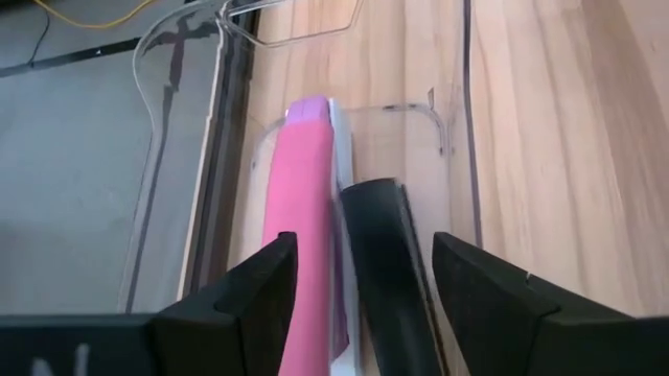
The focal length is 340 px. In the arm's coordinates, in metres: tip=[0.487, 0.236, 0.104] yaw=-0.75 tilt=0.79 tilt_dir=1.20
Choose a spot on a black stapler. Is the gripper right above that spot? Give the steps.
Black stapler: pixel (382, 260)
Where the gripper would land: (398, 270)
Error right in the picture ≈ -0.008 m
Error up in the picture ≈ 0.005 m
Picture right, in the arm's axes = (cos(yaw), sin(yaw)) = (cos(-0.75), sin(-0.75)) = (0.732, -0.682)
Picture up, in the arm's axes = (-sin(yaw), cos(yaw)) = (0.682, 0.732)
Move = error right × picture right + error up × picture up = -0.008 × (0.732, -0.682) + 0.005 × (0.682, 0.732) = (-0.002, 0.009) m
Target = tip + move = (0.487, 0.236) + (-0.002, 0.009) = (0.485, 0.245) m
Distance to move = √((-0.002)² + 0.009²) = 0.009 m
Lined up (within 0.02 m)? 0.009 < 0.02, so yes
